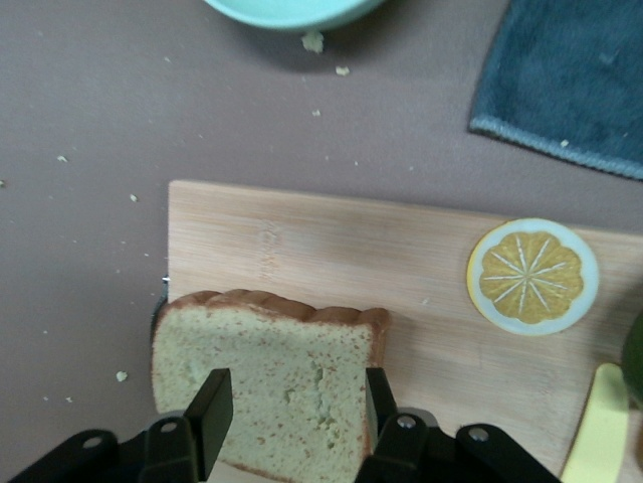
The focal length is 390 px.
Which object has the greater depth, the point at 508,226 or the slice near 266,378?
the slice near 266,378
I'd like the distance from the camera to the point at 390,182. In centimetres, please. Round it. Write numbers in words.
twenty-one centimetres
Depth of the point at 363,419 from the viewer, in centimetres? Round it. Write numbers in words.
twenty-one centimetres
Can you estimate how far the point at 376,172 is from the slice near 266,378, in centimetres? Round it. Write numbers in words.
thirteen centimetres
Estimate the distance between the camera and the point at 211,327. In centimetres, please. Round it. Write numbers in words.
twenty-three centimetres
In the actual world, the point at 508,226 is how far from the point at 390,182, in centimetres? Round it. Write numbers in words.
six centimetres
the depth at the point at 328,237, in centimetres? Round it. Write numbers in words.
twenty-two centimetres
